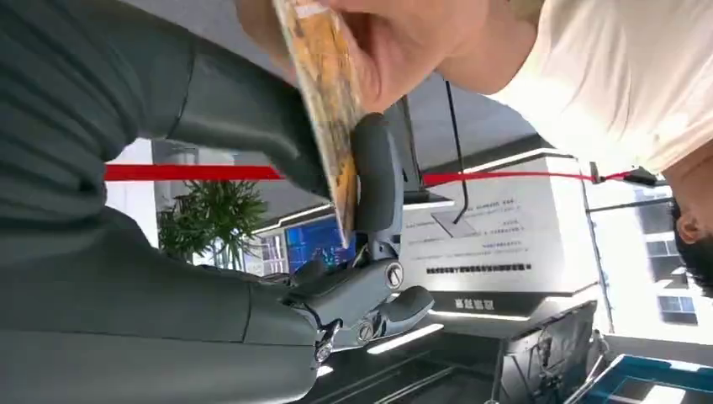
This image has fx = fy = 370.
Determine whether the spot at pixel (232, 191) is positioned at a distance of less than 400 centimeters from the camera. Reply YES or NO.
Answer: YES.
